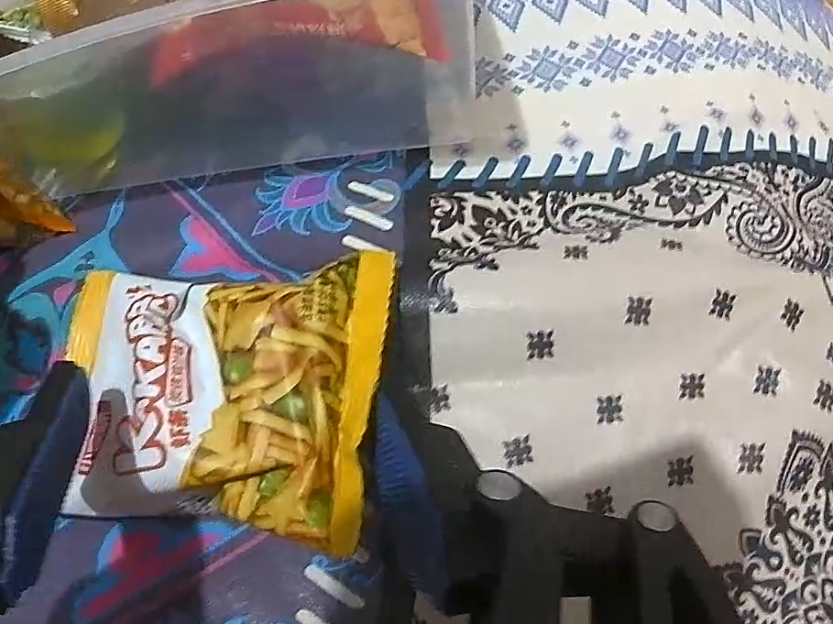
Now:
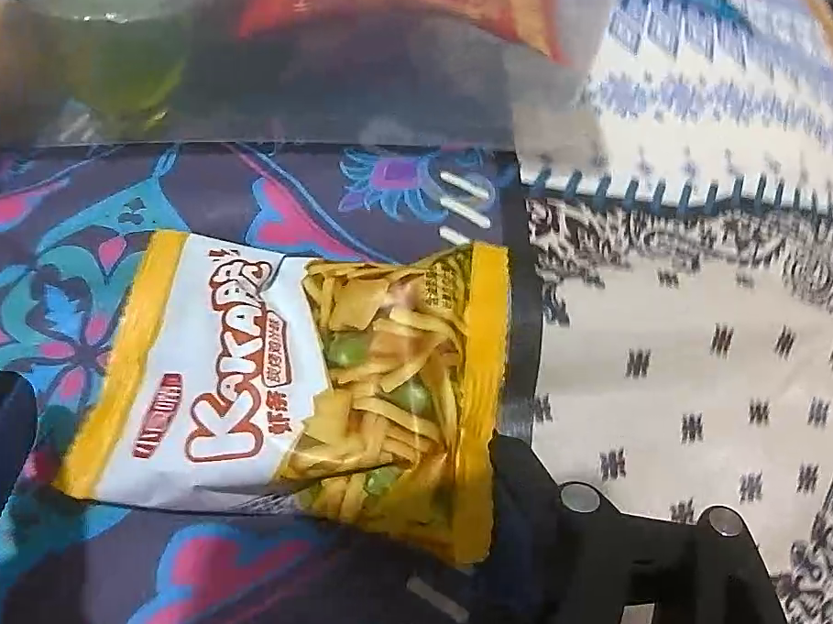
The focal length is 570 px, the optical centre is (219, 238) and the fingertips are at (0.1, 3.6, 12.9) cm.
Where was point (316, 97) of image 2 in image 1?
[241, 127]
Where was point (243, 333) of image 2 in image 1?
[148, 361]
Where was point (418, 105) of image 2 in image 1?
[333, 119]
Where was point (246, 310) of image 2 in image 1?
[152, 340]
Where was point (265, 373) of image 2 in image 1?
[167, 395]
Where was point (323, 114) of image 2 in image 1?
[250, 140]
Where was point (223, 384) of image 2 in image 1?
[137, 407]
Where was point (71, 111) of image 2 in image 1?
[39, 170]
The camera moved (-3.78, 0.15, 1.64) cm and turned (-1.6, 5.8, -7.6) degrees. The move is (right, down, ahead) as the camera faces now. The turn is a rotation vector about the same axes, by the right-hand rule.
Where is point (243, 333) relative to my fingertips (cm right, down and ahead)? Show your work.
In image 1: (148, 361)
Lens distortion: small
Without the rotation = (148, 361) rotated by (1.6, -5.8, 7.6) degrees = (74, 332)
Shift in x = 74 - 243 = -169 px
Pixels from centre = 74 - 219 = -145 px
Depth = (focal length * move right - pixels from centre * move ahead) / shift = (570 * (-3.78) - (-145) * 1.64) / (-169) = (-2154.6 - (-237.8)) / (-169) = -1916.8 / (-169) = 11.3 cm
Right of the camera = (x - centre x) * depth / focal length = (243 - 219) * 11.3 / 570 = 0.5 cm
Down from the camera = (y - centre y) * depth / focal length = (333 - 238) * 11.3 / 570 = 1.9 cm
From the fingertips = (right, down, depth) - fingertips = (0.5, 1.9, 11.3) - (0.1, 3.6, 12.9) = (0.4, -1.7, -1.6) cm
Between the fingers? no
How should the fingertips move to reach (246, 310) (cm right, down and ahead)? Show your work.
In image 1: (152, 340)
Lens distortion: small
Without the rotation = (152, 340) rotated by (1.6, -5.8, 7.6) degrees = (81, 312)
Shift in x = 81 - 246 = -165 px
Pixels from centre = 81 - 219 = -138 px
Depth = (focal length * move right - pixels from centre * move ahead) / shift = (570 * (-3.78) - (-138) * 1.64) / (-165) = (-2154.6 - (-226.32)) / (-165) = -1928.28 / (-165) = 11.7 cm
Right of the camera = (x - centre x) * depth / focal length = (246 - 219) * 11.7 / 570 = 0.6 cm
Down from the camera = (y - centre y) * depth / focal length = (310 - 238) * 11.7 / 570 = 1.5 cm
From the fingertips = (right, down, depth) - fingertips = (0.6, 1.5, 11.7) - (0.1, 3.6, 12.9) = (0.5, -2.1, -1.2) cm
Between the fingers? no
